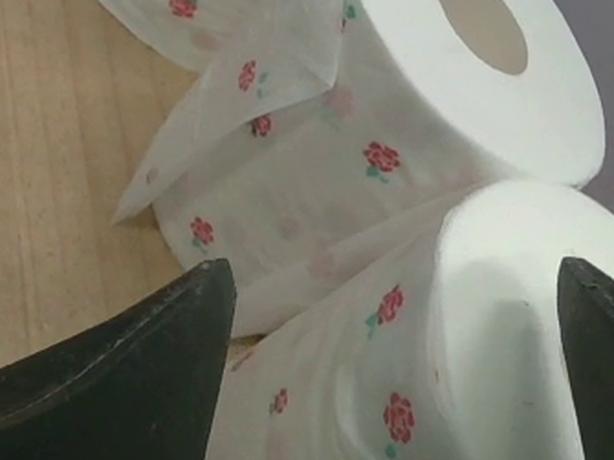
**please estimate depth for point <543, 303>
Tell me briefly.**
14.7 cm.

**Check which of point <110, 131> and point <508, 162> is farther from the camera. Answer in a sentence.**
The farther one is point <110, 131>.

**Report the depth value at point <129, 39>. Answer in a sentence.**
Point <129, 39> sits about 27.8 cm away.

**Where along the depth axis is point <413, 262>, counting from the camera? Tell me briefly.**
14.3 cm.

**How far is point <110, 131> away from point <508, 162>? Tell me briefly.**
Looks like 14.3 cm.

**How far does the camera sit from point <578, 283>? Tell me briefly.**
12.3 cm.

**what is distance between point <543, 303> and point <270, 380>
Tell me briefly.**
Looks like 6.8 cm.

